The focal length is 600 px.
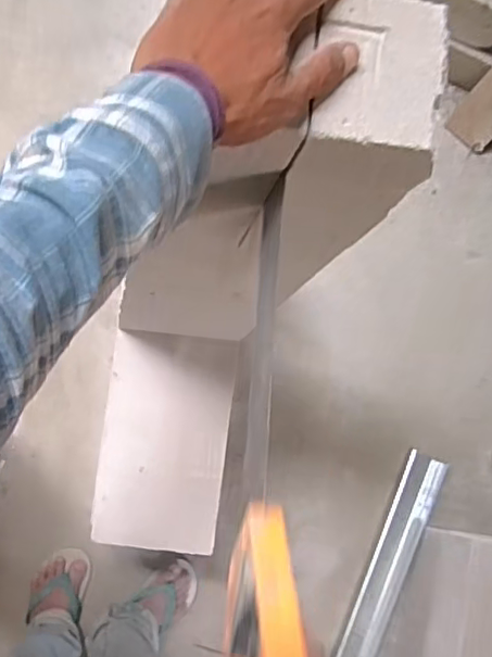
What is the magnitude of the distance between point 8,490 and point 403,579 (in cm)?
85.7

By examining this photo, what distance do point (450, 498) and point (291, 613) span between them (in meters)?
1.19

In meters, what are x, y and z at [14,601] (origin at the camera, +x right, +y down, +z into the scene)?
(-0.481, 0.573, 1.126)

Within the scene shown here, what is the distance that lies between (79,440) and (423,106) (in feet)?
3.21

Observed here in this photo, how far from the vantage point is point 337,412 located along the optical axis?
4.762 ft

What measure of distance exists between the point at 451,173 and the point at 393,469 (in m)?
0.68

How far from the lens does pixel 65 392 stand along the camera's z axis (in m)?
1.20

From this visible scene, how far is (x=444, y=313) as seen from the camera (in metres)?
1.44

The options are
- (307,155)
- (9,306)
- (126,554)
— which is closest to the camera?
(9,306)

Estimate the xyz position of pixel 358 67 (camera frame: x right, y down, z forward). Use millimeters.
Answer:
(65, -157, 430)

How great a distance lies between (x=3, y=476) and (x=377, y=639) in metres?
0.87

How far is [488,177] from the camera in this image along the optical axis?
1.51 metres

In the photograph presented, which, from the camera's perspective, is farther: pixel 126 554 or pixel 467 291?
pixel 467 291

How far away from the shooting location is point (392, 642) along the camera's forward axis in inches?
49.97

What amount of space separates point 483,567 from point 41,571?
83.1 cm

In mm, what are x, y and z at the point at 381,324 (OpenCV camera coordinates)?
(290, 10, 1445)

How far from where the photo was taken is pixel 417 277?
56.69 inches

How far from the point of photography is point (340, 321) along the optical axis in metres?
1.44

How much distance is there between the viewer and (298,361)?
1428mm

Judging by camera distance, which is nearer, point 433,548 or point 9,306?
point 9,306

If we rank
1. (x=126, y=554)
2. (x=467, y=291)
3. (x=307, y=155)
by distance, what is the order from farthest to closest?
(x=467, y=291)
(x=126, y=554)
(x=307, y=155)

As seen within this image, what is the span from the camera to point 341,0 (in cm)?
43.6

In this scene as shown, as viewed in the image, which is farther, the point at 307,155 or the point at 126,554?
the point at 126,554
